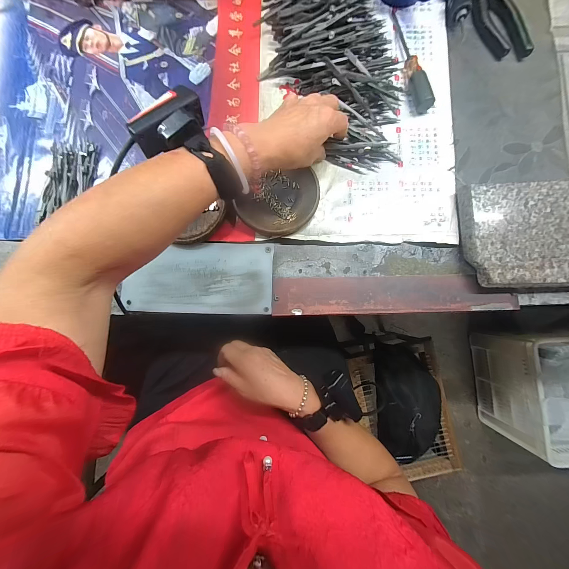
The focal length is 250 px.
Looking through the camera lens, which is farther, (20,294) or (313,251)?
(313,251)

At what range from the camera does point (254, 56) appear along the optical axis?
1.219 ft

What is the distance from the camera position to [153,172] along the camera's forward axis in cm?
20.4

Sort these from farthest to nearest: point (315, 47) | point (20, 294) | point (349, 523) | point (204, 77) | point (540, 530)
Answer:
point (540, 530) > point (204, 77) > point (315, 47) > point (349, 523) > point (20, 294)

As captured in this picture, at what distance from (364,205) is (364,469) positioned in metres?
0.36

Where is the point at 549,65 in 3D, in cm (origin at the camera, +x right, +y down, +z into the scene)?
(39.1, -32.2, 37.1)

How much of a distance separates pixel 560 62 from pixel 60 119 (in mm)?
732

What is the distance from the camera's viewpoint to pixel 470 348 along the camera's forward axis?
970 mm

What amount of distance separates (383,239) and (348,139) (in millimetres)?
146

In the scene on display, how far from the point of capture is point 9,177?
35.4cm

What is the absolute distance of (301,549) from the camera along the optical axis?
8.65 inches

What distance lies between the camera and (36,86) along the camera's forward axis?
363 millimetres

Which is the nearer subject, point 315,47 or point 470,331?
point 315,47

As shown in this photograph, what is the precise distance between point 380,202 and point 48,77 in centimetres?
50.9

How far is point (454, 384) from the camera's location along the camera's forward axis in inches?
38.94

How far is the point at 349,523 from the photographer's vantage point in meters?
0.23

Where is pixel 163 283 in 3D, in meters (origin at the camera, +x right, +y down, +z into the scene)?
(-0.160, -0.001, 0.333)

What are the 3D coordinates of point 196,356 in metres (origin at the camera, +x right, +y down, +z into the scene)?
(-0.170, 0.139, 0.485)

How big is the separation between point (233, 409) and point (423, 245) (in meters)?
0.37

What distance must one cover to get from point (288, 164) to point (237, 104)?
177mm

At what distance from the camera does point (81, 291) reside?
189 mm

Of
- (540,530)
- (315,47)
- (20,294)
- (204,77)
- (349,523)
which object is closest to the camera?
(20,294)
